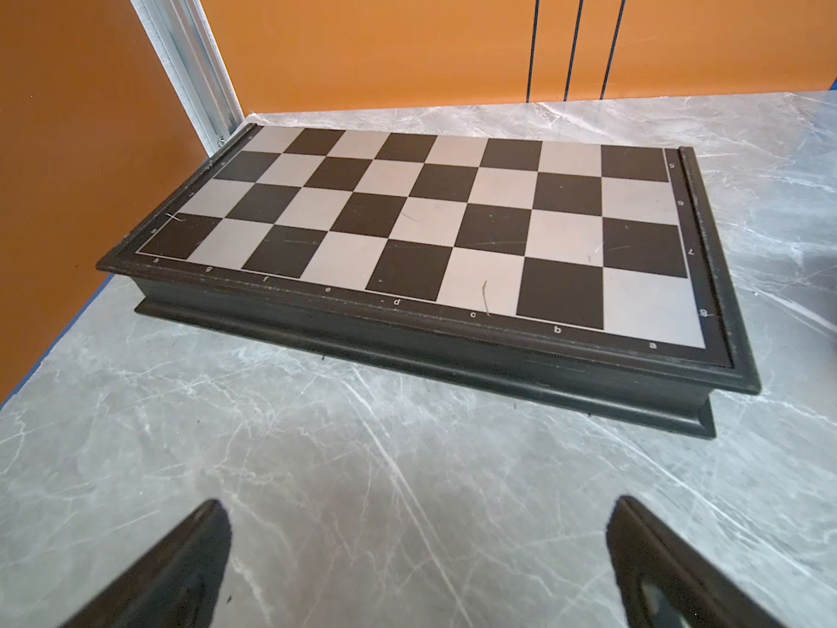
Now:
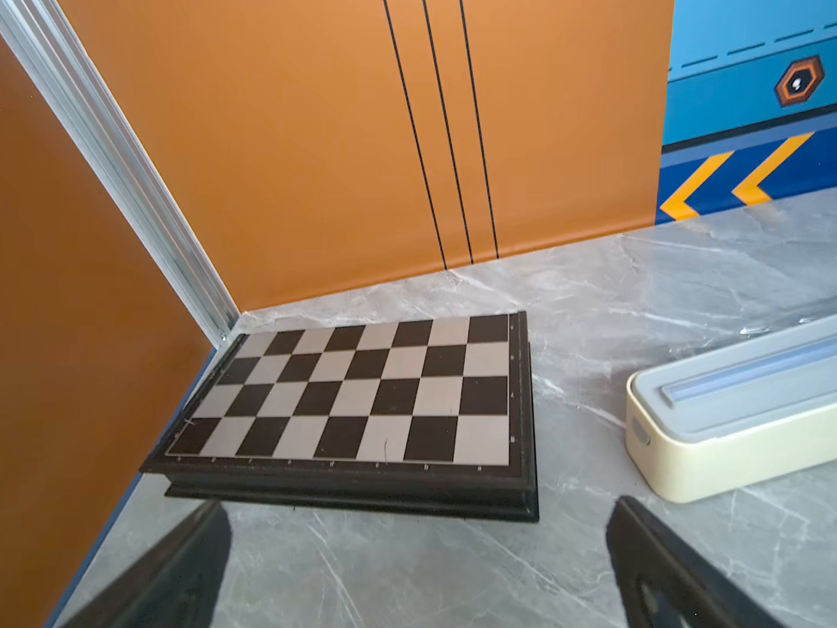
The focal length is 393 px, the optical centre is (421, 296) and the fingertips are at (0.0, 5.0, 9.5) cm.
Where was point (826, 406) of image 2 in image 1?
out of view
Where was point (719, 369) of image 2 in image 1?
out of view
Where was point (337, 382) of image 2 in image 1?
[398, 197]
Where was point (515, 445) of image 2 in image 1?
[710, 322]
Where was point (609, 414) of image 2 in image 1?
[809, 310]
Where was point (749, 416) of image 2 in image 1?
out of view
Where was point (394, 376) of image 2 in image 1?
[488, 202]
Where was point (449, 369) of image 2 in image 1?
[578, 205]
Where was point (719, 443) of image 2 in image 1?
out of view
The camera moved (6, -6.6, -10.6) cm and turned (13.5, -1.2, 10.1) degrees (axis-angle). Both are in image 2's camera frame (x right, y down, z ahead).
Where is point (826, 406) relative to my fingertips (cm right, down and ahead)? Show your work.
Match in image 1: out of view, so can't triangulate
Estimated depth ≈ 20.7 cm
Right of the camera ≈ 21.4 cm
Down from the camera ≈ 5.4 cm
From the fingertips = (right, down, depth) - fingertips = (21.4, 5.4, 20.7) - (0.0, 5.0, 9.5) = (21.4, 0.4, 11.2) cm
Between the fingers? no
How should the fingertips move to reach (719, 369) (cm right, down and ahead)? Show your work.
Match in image 1: out of view, so can't triangulate
Estimated depth ≈ 23.1 cm
Right of the camera ≈ 17.6 cm
Down from the camera ≈ 4.0 cm
From the fingertips = (right, down, depth) - fingertips = (17.6, 4.0, 23.1) - (0.0, 5.0, 9.5) = (17.6, -1.0, 13.6) cm
Between the fingers? no
